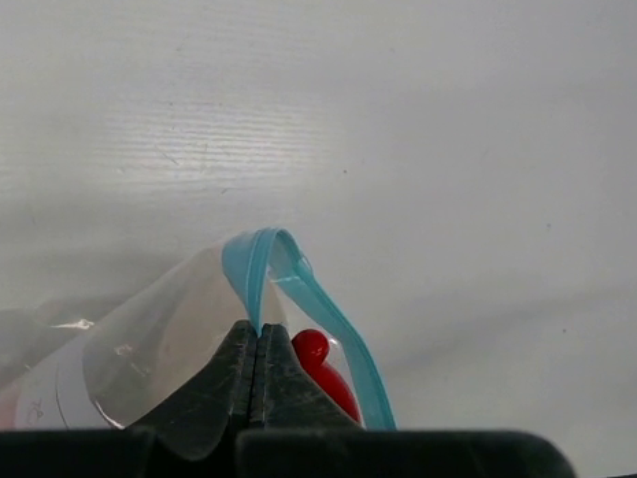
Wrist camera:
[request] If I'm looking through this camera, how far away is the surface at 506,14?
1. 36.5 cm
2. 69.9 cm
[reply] 1
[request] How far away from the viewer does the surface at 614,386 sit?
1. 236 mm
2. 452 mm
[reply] 2
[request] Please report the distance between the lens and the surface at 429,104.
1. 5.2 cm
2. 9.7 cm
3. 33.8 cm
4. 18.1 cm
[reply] 3
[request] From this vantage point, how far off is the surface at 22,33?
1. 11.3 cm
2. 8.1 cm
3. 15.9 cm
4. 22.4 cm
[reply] 4
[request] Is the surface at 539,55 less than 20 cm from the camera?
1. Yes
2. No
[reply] 2
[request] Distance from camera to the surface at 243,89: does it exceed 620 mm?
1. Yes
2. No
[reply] 2
